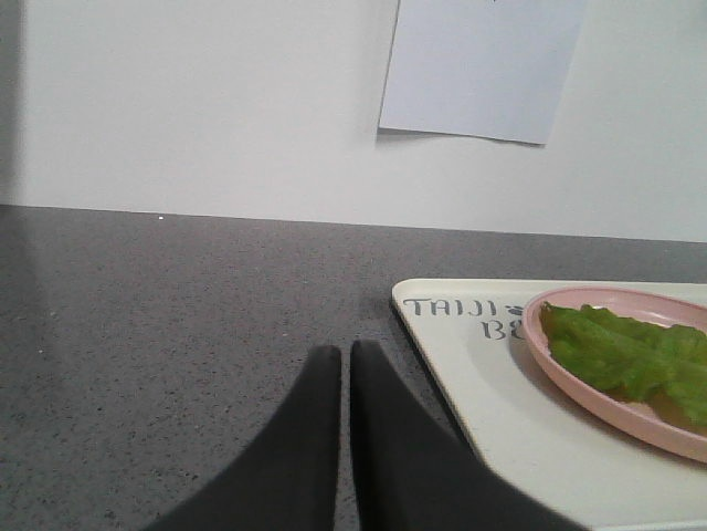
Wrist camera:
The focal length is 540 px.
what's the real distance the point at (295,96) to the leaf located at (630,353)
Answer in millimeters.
410 millimeters.
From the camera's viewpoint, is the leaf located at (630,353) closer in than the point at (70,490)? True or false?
False.
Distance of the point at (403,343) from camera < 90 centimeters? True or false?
True.
